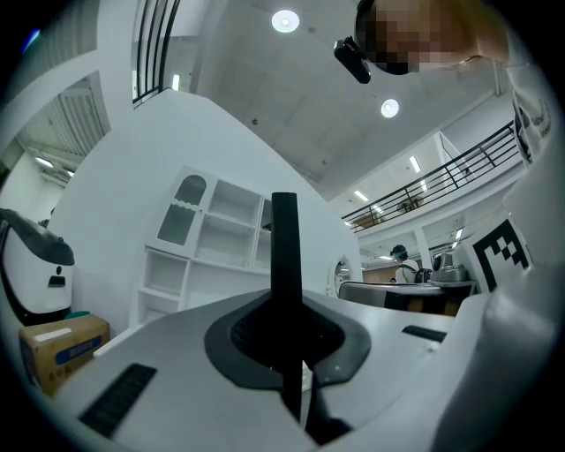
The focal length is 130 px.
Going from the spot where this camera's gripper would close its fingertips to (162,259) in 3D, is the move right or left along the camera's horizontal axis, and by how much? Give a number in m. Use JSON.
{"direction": "left", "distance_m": 0.827}

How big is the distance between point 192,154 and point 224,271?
1.276m

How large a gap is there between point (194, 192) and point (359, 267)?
2610mm

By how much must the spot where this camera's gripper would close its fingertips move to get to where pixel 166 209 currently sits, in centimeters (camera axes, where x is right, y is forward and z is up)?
(-77.6, 60.6, 15.4)

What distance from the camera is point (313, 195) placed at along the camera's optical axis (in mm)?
2155

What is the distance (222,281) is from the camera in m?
0.970

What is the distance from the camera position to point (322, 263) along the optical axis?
1666 millimetres

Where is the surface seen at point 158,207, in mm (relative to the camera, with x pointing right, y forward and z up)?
(-845, 712, 115)

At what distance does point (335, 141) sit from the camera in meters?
4.093

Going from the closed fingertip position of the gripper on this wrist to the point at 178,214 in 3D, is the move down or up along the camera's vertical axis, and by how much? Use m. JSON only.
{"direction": "up", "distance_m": 0.119}

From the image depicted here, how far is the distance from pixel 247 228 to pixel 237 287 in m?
0.505

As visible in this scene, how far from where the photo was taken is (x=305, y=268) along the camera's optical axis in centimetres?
147.4

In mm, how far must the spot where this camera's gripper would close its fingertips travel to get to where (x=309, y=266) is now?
1515

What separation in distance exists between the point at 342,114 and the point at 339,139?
3.012ft

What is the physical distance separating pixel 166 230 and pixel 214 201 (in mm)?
547

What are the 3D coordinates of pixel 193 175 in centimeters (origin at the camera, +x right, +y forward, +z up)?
(-69.0, 89.3, 38.8)

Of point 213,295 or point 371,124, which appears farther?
point 371,124

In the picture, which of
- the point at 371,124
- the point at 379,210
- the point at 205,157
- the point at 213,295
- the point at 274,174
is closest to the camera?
the point at 213,295

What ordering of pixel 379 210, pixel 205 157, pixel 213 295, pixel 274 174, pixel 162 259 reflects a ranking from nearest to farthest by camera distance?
pixel 162 259 < pixel 213 295 < pixel 205 157 < pixel 274 174 < pixel 379 210

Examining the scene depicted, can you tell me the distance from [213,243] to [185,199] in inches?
16.38

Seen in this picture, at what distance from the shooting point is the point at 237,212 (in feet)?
4.096

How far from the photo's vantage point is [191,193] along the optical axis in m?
0.848

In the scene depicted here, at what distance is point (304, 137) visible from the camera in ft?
13.372

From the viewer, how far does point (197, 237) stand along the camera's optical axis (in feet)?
2.562

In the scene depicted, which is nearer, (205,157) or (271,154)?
(205,157)

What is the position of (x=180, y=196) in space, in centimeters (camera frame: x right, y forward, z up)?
(-71.9, 79.8, 20.1)

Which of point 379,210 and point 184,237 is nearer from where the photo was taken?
point 184,237
